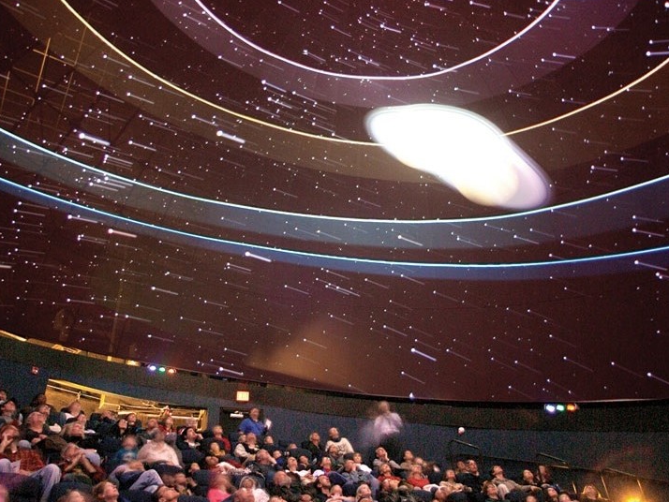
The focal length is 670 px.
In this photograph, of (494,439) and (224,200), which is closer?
(494,439)

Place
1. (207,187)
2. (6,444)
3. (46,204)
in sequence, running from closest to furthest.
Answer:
(6,444), (46,204), (207,187)

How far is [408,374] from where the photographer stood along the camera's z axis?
9104mm

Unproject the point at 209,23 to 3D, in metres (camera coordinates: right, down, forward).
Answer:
(-1.22, -2.22, 6.53)

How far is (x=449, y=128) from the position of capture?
8415 mm

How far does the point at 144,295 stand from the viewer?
8870 millimetres

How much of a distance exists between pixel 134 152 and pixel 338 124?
2.68 m

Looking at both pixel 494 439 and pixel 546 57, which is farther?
pixel 494 439

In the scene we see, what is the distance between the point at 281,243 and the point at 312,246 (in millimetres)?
469

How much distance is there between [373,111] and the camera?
26.0 ft

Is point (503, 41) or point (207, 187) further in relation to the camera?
point (207, 187)

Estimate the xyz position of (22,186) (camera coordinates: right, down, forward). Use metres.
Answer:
(-2.93, -0.60, 6.23)

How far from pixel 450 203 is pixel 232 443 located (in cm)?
475

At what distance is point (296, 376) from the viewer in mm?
8001

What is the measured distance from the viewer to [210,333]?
881 centimetres

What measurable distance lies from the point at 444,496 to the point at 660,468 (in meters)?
2.22

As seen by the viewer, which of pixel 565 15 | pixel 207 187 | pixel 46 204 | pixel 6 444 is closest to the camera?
pixel 6 444

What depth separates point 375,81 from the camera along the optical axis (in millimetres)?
7351

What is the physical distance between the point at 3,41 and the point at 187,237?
446 centimetres

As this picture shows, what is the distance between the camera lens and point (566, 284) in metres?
8.82

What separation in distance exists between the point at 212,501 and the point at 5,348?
1883 mm

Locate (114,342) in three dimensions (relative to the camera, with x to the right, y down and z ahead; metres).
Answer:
(-2.55, 1.06, 7.75)

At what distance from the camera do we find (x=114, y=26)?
262 inches
